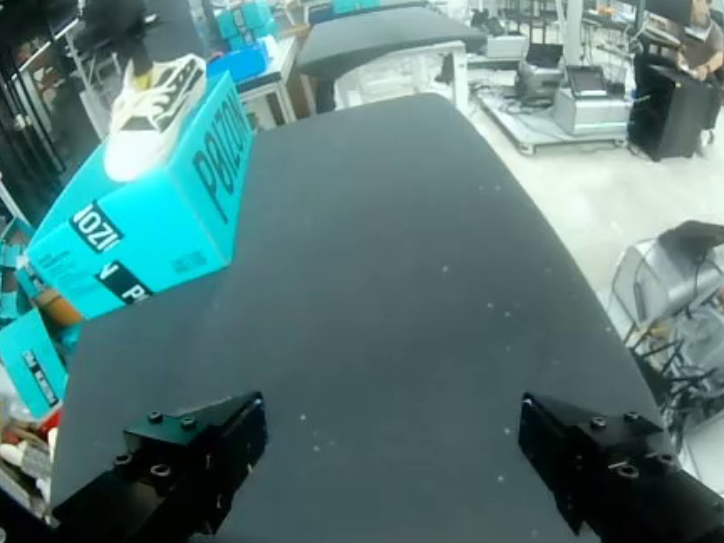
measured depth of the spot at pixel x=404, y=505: 22 cm
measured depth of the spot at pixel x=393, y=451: 25 cm
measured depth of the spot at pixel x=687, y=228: 64 cm
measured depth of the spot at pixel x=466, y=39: 105 cm
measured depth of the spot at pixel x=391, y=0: 213 cm
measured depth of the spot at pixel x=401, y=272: 36 cm
